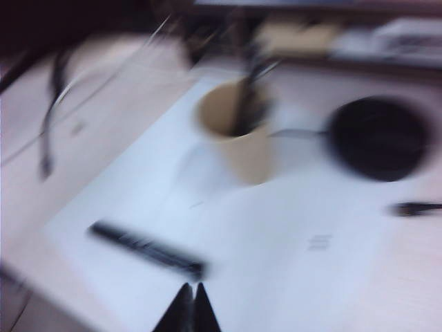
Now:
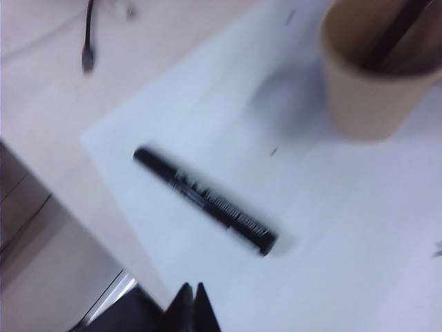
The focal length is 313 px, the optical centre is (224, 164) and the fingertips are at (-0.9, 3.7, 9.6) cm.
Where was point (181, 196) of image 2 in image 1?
[129, 253]
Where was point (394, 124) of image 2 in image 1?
[266, 166]
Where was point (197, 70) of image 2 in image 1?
[132, 161]
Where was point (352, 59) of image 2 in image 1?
[222, 132]
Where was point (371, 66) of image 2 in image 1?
[234, 133]
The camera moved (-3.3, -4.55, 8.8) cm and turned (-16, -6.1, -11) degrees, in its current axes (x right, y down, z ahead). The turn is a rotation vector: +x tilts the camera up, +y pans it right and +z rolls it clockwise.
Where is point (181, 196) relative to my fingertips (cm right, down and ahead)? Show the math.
Match in image 1: (129, 253)
Lens distortion: small
With the camera's turn undone = (129, 253) rotated by (16, 6.1, 11) degrees = (161, 147)
Shift in y = 147 - 196 = -49 px
Pixels from centre = 147 - 164 = -17 px
Depth = (focal length * move down - pixels from centre * move ahead) / shift = (313 * (-4.55) - (-17) * 8.8) / (-49) = (-1424.15 - (-149.6)) / (-49) = -1274.55 / (-49) = 26.0 cm
Right of the camera = (x - centre x) * depth / focal length = (181 - 224) * 26.0 / 313 = -3.6 cm
Down from the camera = (y - centre y) * depth / focal length = (196 - 164) * 26.0 / 313 = 2.7 cm
Offset = (right, down, depth) - fingertips = (-3.6, 2.7, 26.0) - (-0.9, 3.7, 9.6) = (-2.7, -1.0, 16.4) cm
Between the fingers? no
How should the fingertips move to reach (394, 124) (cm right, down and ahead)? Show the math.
Match in image 1: (266, 166)
Lens distortion: small
With the camera's turn undone = (266, 166) rotated by (16, 6.1, 11) degrees = (310, 88)
Shift in x = 310 - 394 = -84 px
Pixels from centre = 310 - 224 = 86 px
Depth = (focal length * move right - pixels from centre * move ahead) / shift = (313 * (-3.3) - 86 * 8.8) / (-84) = (-1032.9 - 756.8) / (-84) = -1789.7 / (-84) = 21.3 cm
Right of the camera ~ 11.4 cm
Down from the camera ~ -2.7 cm
Offset = (right, down, depth) - fingertips = (11.4, -2.7, 21.3) - (-0.9, 3.7, 9.6) = (12.3, -6.4, 11.7) cm
Between the fingers? no
